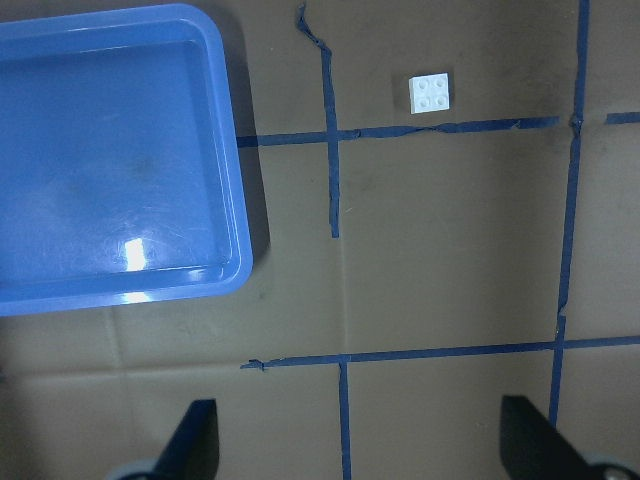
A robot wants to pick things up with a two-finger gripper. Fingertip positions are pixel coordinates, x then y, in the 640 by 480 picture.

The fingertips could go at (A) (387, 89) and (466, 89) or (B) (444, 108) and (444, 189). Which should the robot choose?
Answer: A

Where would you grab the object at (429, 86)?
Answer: [[398, 97], [455, 90]]

